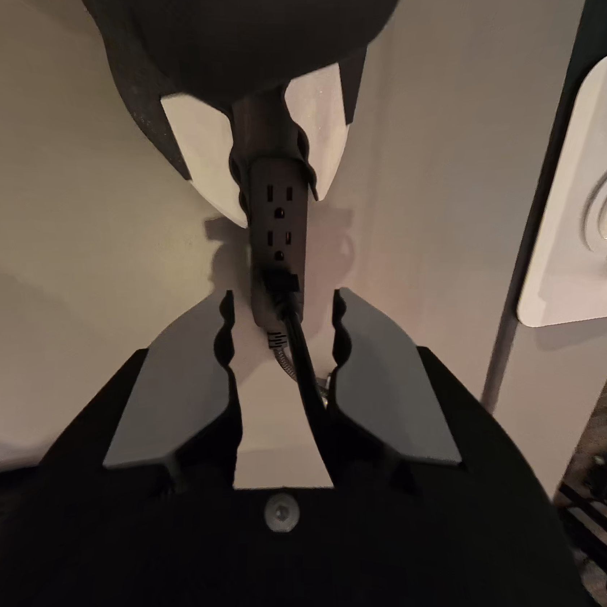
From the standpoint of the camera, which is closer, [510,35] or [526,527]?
[526,527]

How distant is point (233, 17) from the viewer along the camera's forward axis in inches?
1.51

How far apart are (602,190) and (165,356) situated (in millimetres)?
368

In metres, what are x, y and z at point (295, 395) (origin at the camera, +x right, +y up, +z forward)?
(-0.009, -0.090, 0.282)

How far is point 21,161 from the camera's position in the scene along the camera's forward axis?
0.170 metres

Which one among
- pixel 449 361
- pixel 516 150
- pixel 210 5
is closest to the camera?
pixel 210 5

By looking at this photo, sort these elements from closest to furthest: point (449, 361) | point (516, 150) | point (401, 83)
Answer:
point (401, 83)
point (516, 150)
point (449, 361)

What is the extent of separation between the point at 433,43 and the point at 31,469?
456 mm

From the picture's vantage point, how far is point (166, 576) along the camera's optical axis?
0.041m

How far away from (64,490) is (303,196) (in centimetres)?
18.5

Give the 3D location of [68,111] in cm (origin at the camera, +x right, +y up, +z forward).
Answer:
(-14.1, 11.4, 16.8)

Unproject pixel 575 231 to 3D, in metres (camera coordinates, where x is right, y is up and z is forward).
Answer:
(0.247, 0.065, 0.285)

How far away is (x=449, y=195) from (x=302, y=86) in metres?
0.165

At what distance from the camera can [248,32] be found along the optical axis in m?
0.040

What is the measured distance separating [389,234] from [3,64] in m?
0.264

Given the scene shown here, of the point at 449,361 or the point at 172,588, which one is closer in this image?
the point at 172,588

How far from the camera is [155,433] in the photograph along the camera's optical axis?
0.065 metres

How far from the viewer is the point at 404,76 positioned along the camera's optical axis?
0.681 ft

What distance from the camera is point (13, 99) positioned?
160 millimetres

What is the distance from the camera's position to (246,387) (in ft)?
0.870

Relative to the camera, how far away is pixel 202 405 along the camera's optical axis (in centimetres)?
7.2

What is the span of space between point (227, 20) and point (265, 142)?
7.01 inches
